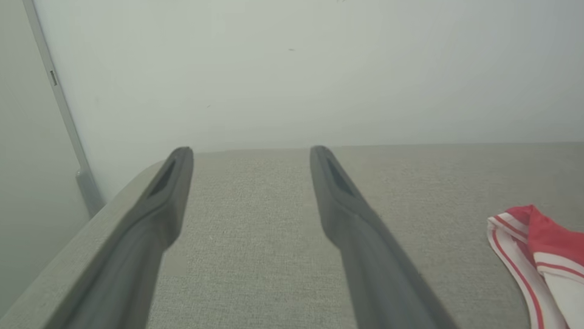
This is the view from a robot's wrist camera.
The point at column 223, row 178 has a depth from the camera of 46.2 centimetres.
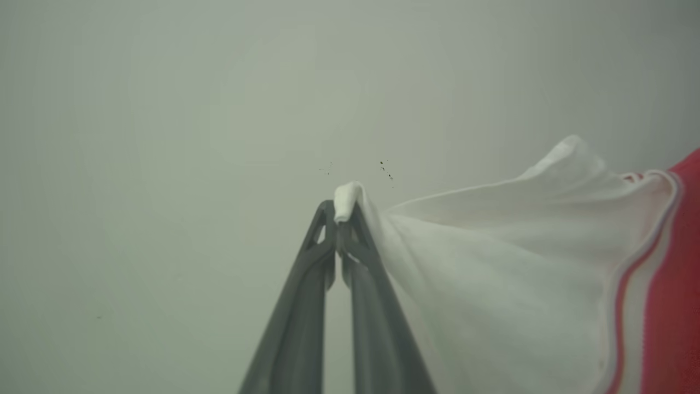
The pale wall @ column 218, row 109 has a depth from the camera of 42.5 centimetres.
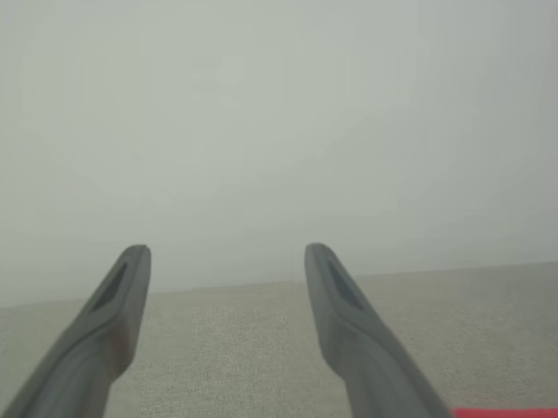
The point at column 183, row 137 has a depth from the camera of 59.1 centimetres.
